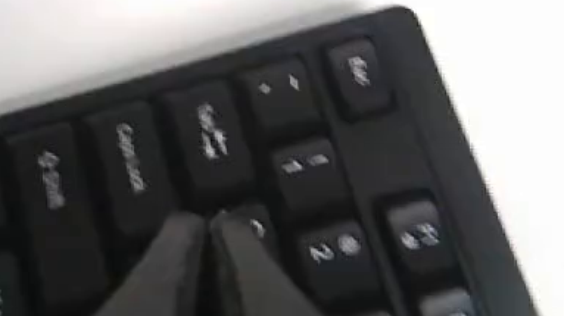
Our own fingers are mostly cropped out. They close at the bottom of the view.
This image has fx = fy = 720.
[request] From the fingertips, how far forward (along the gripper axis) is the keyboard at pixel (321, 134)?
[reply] 5.6 centimeters along the approach axis.
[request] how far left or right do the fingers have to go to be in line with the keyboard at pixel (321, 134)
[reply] 2.8 centimeters right or so.
